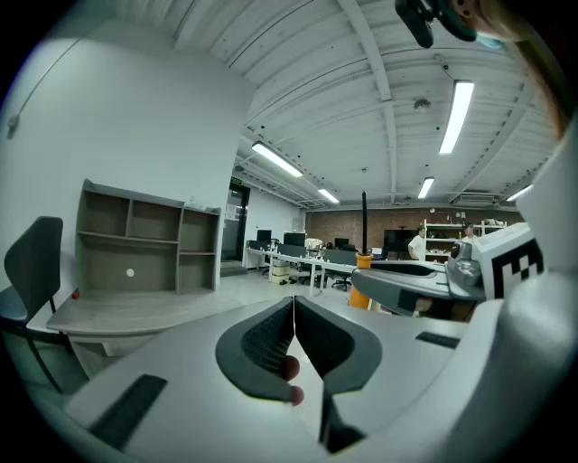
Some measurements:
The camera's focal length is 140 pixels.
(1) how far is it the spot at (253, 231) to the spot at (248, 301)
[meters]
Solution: ~2.46 m
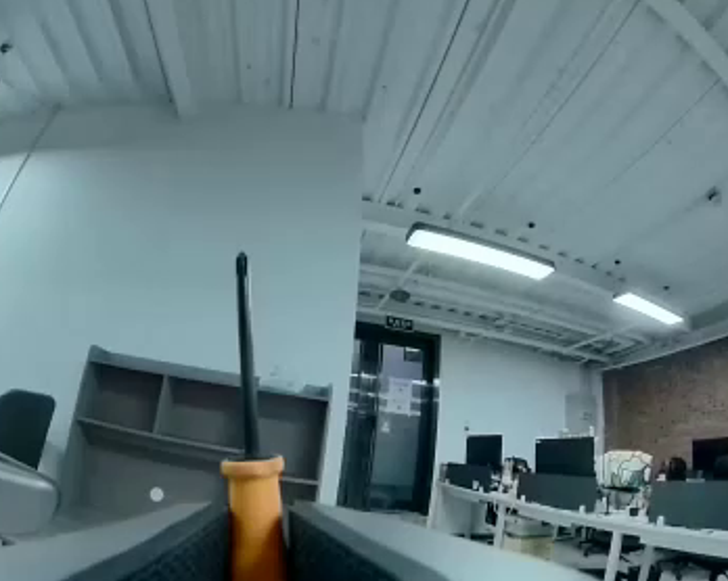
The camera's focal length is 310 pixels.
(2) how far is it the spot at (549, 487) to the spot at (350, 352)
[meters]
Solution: ~2.17 m
